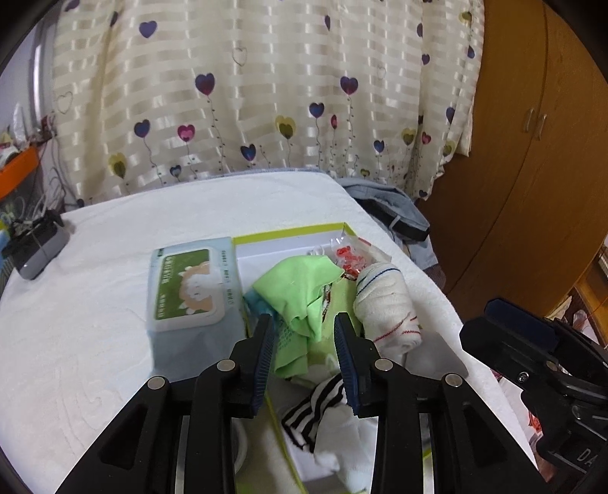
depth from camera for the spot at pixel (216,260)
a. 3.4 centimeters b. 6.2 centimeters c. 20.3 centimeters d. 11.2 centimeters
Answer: c
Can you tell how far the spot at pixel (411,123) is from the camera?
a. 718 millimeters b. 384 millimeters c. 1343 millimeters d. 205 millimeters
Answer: a
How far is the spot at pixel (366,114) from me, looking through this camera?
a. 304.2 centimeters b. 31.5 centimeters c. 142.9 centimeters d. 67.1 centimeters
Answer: d
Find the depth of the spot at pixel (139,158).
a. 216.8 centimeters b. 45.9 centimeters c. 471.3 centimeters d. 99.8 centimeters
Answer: b
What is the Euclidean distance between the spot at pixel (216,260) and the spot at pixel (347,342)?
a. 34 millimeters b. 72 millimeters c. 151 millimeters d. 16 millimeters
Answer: c
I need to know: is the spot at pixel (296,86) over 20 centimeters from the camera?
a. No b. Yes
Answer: b
